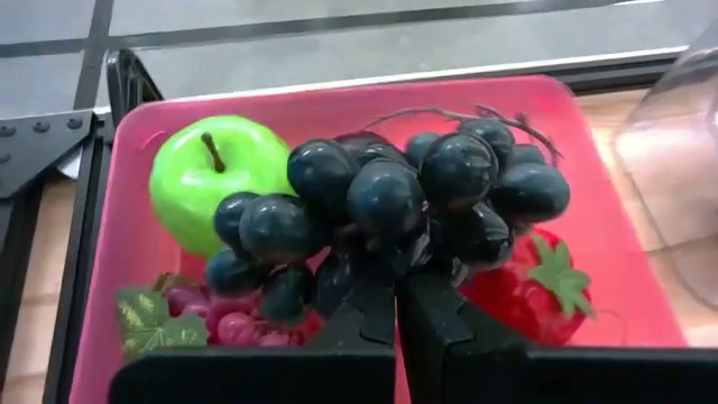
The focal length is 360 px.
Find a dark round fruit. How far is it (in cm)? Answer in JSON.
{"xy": [530, 195], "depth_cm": 10.7}
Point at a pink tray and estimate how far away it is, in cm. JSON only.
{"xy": [312, 113], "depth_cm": 21.6}
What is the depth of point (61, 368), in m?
0.187
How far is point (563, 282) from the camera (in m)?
0.172
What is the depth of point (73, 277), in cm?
20.2
